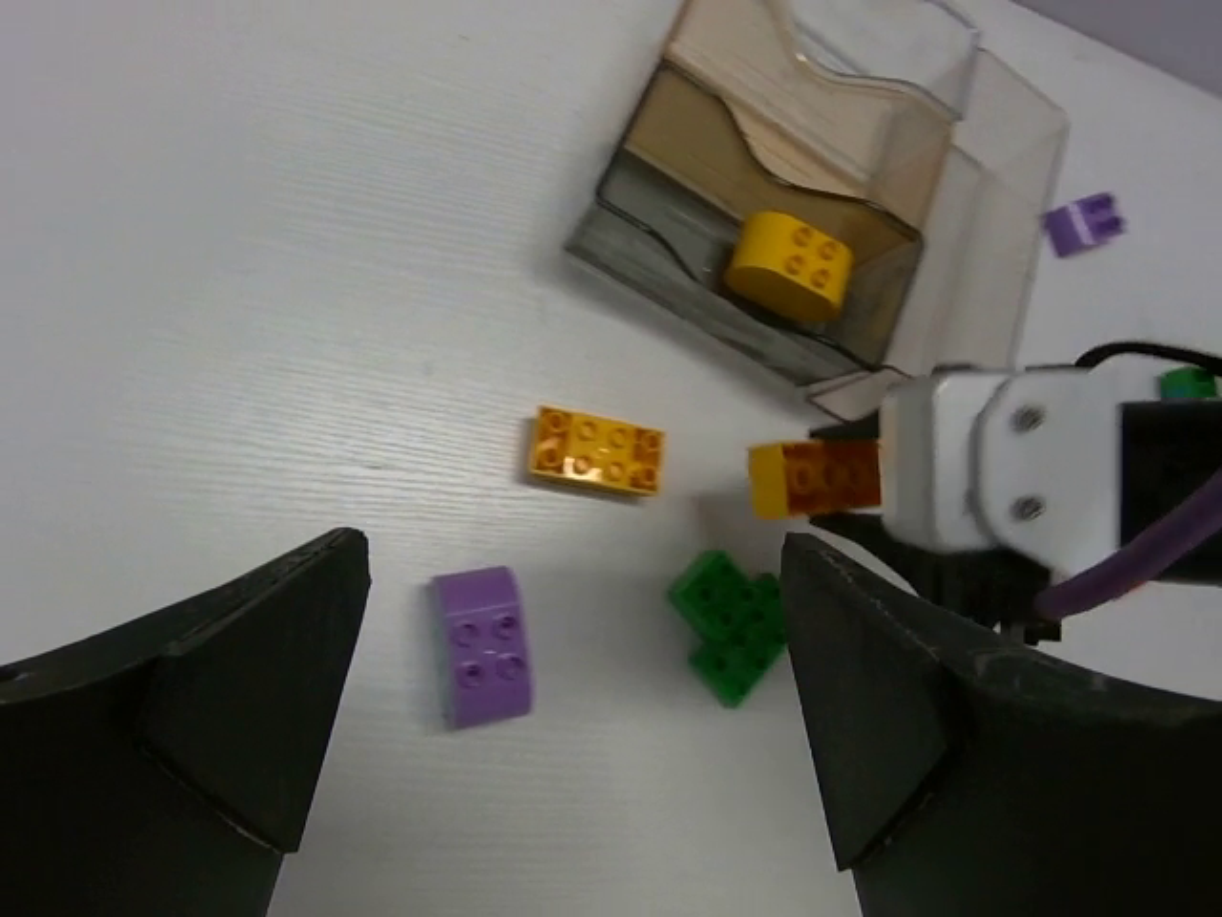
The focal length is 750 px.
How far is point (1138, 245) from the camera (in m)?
0.548
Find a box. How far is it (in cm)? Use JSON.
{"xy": [995, 174], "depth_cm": 49.0}
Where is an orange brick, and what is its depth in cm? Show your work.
Location: (818, 476)
Edge pixels: (812, 438), (818, 514)
Apparent size = sqrt((818 - 812)**2 + (514 - 438)**2) = 76 px
Physical size ~ 3.1 cm
Distance = focal length * physical size / apparent size = 750 * 3.1 / 76 = 30.6 cm
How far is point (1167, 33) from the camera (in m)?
0.563
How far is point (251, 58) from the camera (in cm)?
34.1
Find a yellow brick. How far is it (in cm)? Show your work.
Location: (789, 264)
Edge pixels: (738, 242), (845, 296)
Apparent size = sqrt((845 - 738)**2 + (296 - 242)**2) = 120 px
Physical size ~ 6.2 cm
Distance = focal length * physical size / apparent size = 750 * 6.2 / 120 = 38.8 cm
